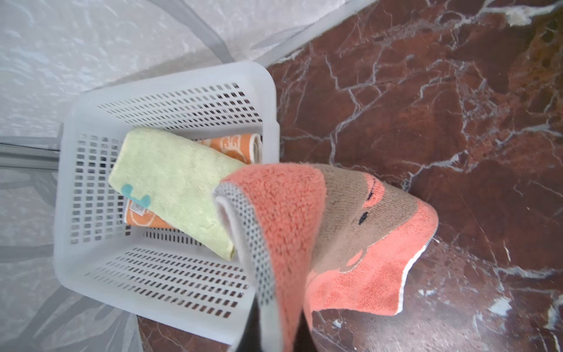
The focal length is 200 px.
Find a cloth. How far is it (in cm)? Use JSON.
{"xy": [167, 172], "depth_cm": 31.8}
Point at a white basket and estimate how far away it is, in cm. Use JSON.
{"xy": [149, 272], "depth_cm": 29.0}
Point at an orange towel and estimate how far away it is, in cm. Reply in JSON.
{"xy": [241, 147], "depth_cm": 28.6}
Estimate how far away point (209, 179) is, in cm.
29.1
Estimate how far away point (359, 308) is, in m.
0.229
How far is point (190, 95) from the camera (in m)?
0.251
